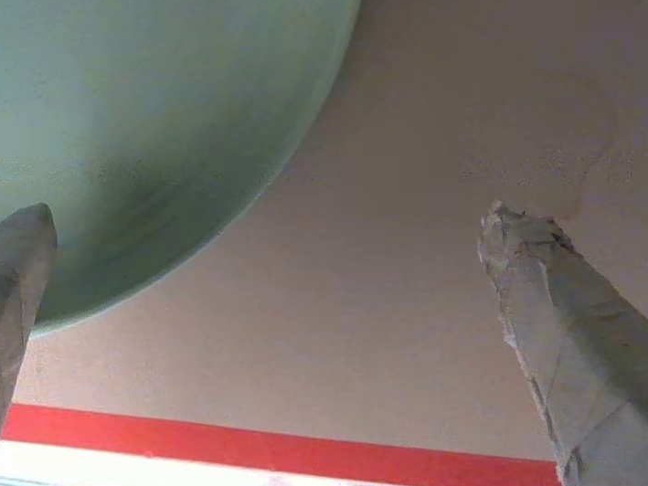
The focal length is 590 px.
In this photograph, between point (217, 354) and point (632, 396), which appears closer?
point (632, 396)

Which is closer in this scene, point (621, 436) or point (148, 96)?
point (621, 436)

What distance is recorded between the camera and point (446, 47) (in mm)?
164

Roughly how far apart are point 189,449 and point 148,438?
0.035 feet

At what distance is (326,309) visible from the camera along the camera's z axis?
0.151 metres

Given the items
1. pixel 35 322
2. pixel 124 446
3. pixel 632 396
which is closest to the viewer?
pixel 632 396

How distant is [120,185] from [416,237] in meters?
0.077

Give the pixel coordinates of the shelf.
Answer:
[506, 151]

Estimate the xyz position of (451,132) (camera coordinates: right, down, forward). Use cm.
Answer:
(3.2, -2.9, 16.1)

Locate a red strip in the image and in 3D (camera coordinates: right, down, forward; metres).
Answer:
(279,447), at (-0.011, 0.051, 0.146)

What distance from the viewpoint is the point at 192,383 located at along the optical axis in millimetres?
145

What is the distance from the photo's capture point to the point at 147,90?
0.151 meters

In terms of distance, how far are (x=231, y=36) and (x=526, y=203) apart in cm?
8.8

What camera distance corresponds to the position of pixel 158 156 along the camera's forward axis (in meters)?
0.150

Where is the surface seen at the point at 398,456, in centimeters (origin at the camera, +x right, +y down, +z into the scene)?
(1.8, 5.3, 15.0)

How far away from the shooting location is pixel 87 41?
150 millimetres

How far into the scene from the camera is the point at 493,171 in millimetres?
161

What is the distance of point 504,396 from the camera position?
15.4 cm

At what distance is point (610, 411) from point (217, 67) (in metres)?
0.117
